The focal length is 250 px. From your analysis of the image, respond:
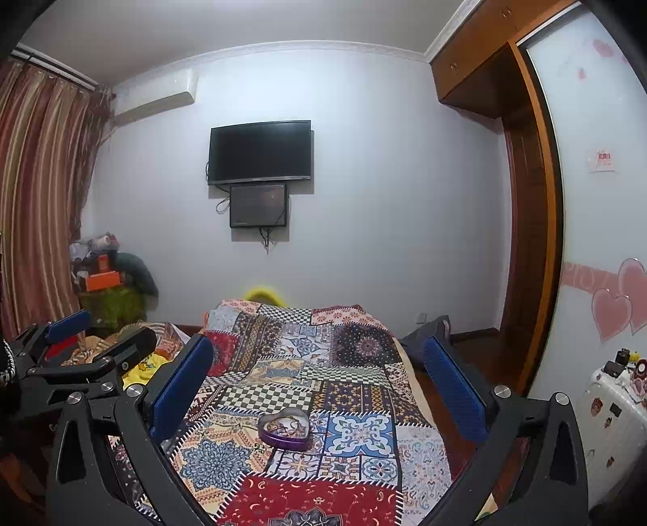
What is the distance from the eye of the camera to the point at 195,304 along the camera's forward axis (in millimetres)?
1776

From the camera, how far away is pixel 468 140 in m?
1.61

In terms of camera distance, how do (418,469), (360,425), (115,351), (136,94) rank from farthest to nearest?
(136,94) → (360,425) → (418,469) → (115,351)

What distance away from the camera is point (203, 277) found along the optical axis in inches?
68.70

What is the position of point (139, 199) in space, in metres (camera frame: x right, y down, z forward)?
(-1.443, -0.555, 1.625)

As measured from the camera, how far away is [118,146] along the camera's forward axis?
153.6 centimetres

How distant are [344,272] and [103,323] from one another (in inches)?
72.17

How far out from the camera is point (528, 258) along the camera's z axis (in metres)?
1.46

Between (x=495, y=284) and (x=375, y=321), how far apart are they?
1570 mm

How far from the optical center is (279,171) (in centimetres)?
158.0

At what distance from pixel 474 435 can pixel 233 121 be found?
2.01 meters

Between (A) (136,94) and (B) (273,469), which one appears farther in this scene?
(A) (136,94)

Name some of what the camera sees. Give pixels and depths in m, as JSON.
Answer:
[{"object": "patchwork quilt", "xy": [316, 409], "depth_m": 0.485}]

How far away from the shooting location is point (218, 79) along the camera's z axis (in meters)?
1.50

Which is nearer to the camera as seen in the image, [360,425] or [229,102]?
[360,425]

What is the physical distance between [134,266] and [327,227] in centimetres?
146.3

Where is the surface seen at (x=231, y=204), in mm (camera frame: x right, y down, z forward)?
(-570, -424, 1600)

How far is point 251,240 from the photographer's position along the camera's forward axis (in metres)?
1.71
